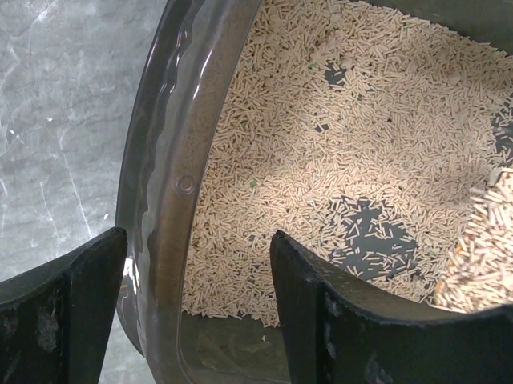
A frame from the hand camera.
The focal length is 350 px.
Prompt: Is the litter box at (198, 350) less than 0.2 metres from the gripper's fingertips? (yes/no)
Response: Yes

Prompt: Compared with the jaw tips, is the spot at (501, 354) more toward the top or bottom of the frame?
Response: Bottom

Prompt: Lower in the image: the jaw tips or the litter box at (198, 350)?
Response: The litter box at (198, 350)

